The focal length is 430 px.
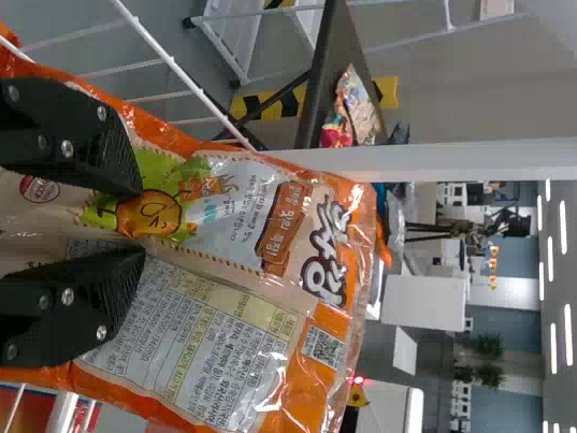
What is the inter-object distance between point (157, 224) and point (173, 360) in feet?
0.162

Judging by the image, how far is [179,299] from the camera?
0.154m

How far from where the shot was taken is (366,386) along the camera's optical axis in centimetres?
293.8

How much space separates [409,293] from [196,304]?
4.797 metres

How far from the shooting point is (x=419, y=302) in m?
4.599

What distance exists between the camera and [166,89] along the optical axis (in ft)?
5.718

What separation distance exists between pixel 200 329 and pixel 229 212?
45 mm

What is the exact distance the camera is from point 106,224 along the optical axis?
15.8 cm

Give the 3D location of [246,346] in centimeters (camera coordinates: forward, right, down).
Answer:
(14.4, -1.4, 4.5)

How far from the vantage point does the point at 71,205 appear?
157mm

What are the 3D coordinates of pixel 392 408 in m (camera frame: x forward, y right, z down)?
(2.823, 0.699, 1.297)

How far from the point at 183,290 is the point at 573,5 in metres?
0.151

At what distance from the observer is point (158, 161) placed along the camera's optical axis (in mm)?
169

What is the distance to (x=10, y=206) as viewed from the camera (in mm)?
152

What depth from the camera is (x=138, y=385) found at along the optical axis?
0.144 m

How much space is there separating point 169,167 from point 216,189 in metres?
0.022

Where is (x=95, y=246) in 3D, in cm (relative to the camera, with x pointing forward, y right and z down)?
(16.0, -7.3, 1.1)

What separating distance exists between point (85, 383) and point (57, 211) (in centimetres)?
6.3
